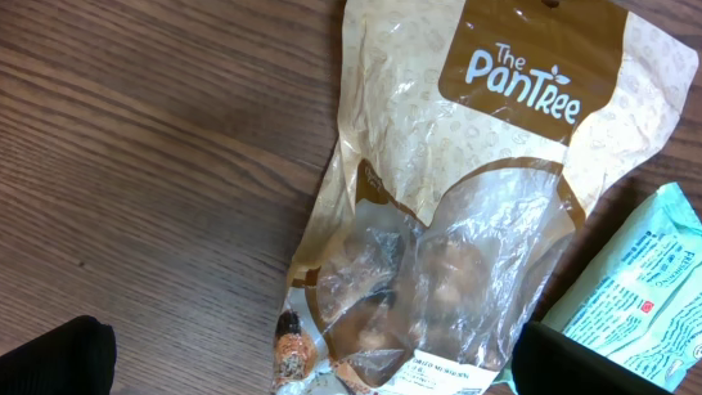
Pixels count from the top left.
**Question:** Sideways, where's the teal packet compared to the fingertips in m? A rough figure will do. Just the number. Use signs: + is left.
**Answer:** -0.15

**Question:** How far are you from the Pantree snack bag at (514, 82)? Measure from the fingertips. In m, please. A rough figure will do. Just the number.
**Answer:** 0.13

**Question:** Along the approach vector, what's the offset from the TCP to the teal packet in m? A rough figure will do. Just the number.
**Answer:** 0.07

